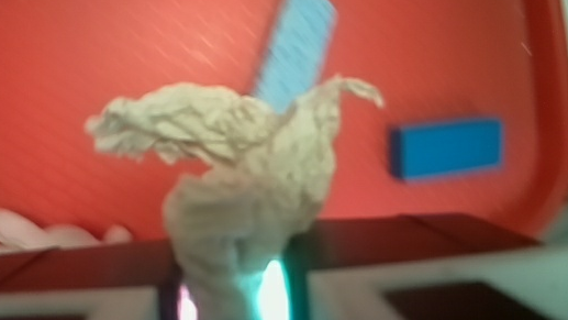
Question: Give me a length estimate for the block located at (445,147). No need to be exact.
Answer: ~6 centimeters

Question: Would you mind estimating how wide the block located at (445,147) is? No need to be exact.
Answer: ~3 centimeters

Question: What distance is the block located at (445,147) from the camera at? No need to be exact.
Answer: ~19 centimeters

